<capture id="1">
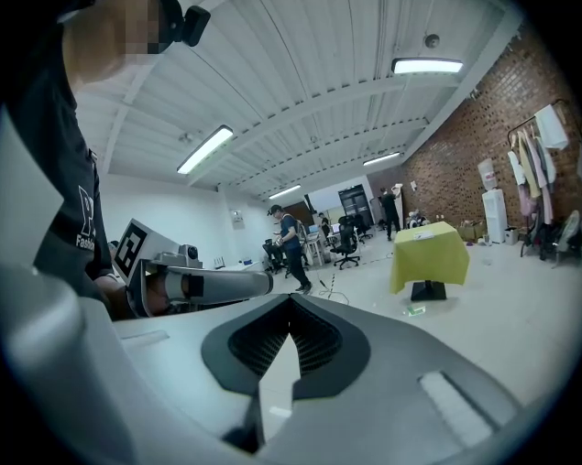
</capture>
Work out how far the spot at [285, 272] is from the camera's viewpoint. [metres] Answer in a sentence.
The estimated depth of the spot at [285, 272] from the camera is 4.16 meters.
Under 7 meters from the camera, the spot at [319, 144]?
Yes.
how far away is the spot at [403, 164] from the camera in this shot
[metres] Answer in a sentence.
In camera coordinates, the spot at [403, 164] has a depth of 3.98 meters.
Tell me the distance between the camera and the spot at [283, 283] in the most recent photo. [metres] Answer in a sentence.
Along the camera's viewing axis, the spot at [283, 283] in the most recent photo is 3.25 meters out.
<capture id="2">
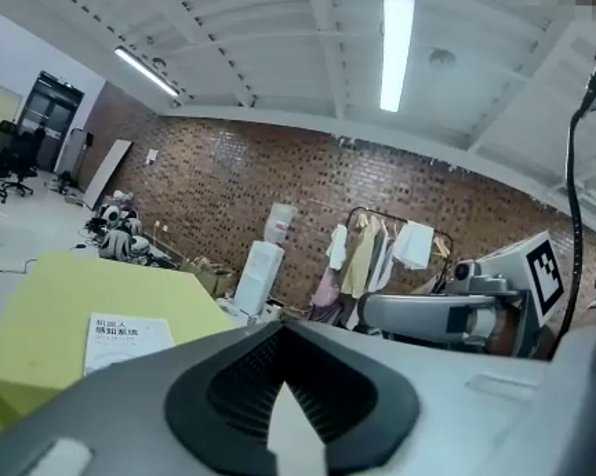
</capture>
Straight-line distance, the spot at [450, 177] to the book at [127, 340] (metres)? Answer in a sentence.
The distance of the spot at [450, 177] from the book at [127, 340] is about 2.99 meters.
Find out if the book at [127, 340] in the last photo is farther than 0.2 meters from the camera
Yes.
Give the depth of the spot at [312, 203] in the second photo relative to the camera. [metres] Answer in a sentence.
The depth of the spot at [312, 203] in the second photo is 2.56 meters.
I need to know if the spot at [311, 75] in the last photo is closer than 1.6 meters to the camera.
No.
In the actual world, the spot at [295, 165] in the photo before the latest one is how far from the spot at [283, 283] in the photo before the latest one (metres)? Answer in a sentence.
The distance of the spot at [295, 165] in the photo before the latest one from the spot at [283, 283] in the photo before the latest one is about 3.00 meters.
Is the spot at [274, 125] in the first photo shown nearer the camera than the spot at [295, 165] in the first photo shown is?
Yes.
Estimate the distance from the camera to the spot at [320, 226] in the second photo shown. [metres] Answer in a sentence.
Seen from the camera, the spot at [320, 226] in the second photo shown lies at a depth of 2.52 meters.
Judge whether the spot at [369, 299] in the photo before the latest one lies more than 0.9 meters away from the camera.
Yes.
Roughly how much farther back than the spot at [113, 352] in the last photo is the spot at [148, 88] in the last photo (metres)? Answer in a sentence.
Measured from the camera, the spot at [148, 88] in the last photo sits behind the spot at [113, 352] in the last photo by 2.52 meters.
